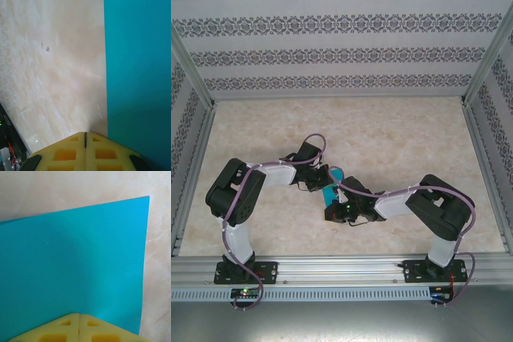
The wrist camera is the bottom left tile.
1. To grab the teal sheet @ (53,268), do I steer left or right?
Left, I think.
